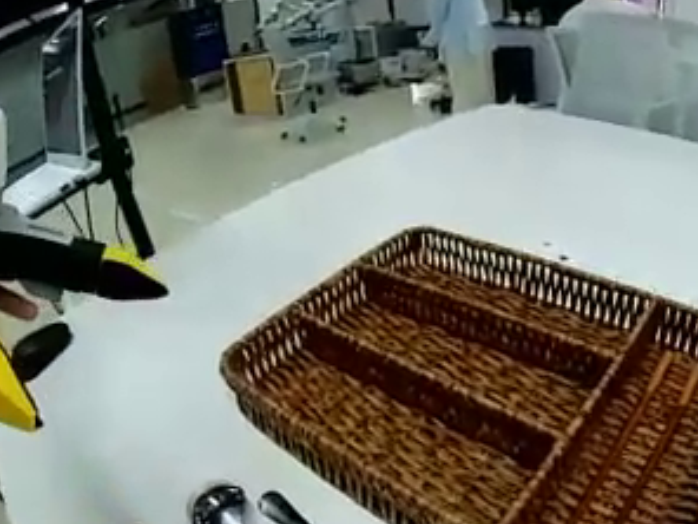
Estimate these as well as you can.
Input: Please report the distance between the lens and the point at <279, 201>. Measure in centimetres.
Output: 79.1
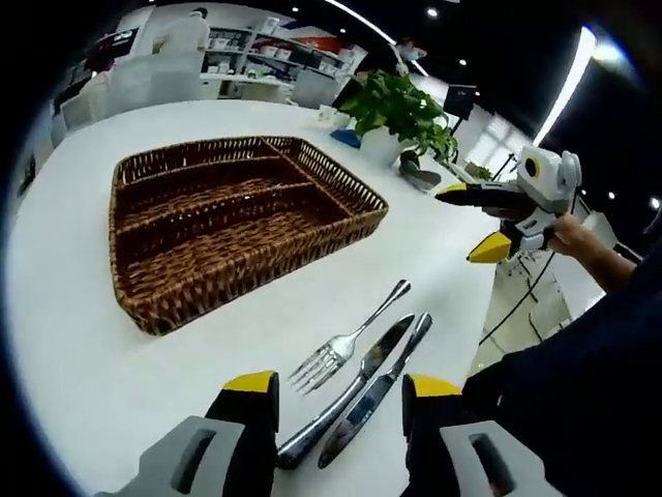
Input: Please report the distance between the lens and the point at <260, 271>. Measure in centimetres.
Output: 18.2
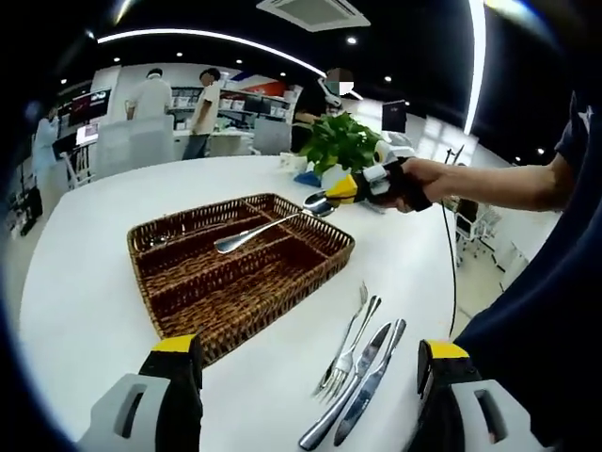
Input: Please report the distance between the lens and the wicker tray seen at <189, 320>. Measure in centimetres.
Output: 19.7
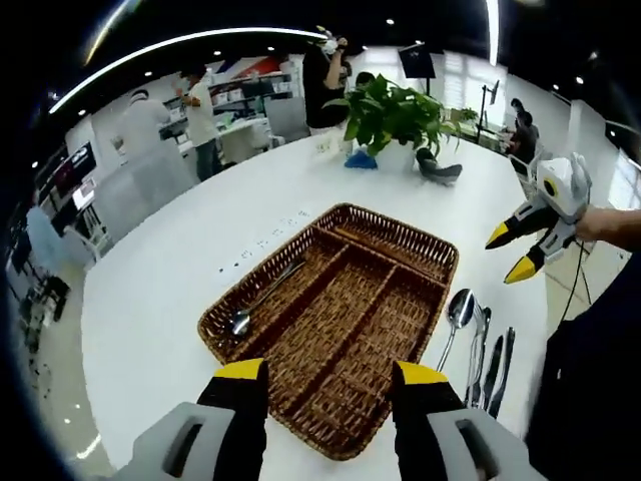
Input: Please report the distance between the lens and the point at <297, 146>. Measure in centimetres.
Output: 95.0
